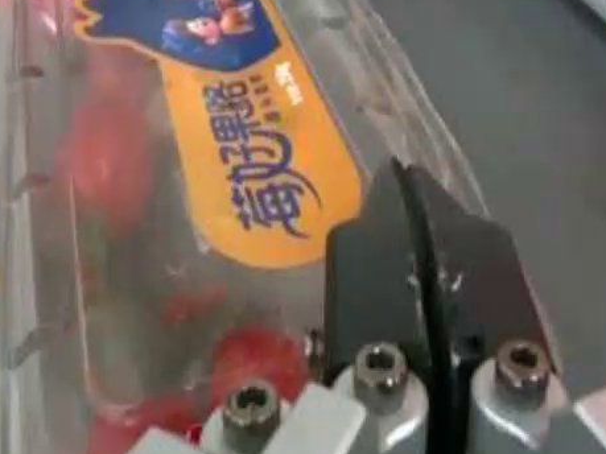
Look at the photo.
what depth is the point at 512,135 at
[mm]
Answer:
225
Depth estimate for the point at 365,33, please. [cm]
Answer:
25.2
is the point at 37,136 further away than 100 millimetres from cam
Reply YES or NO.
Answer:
YES
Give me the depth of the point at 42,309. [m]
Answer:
0.171
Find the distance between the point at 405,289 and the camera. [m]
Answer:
0.108
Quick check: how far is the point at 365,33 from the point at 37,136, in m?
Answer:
0.123
